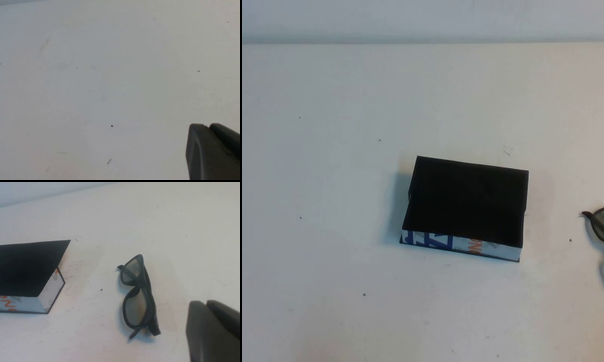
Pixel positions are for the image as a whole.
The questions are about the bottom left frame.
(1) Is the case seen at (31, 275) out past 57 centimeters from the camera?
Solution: No
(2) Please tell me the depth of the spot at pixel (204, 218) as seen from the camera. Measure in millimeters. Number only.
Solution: 445
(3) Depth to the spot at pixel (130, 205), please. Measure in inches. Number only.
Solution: 22
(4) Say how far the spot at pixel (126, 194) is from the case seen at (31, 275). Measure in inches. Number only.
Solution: 15
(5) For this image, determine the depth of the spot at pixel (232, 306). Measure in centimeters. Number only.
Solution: 27
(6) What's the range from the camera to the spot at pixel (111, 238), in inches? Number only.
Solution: 18
